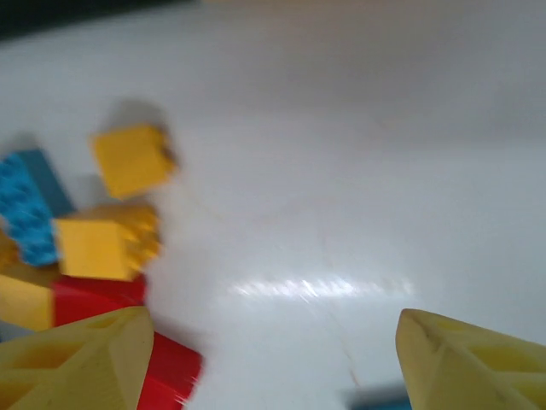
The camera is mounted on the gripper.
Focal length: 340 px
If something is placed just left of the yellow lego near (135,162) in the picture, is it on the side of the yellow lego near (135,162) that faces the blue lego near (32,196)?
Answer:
yes
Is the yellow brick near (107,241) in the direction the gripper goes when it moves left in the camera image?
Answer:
yes
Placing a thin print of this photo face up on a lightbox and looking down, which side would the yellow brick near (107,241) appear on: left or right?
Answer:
left
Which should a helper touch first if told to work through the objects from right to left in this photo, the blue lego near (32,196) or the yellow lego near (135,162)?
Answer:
the yellow lego
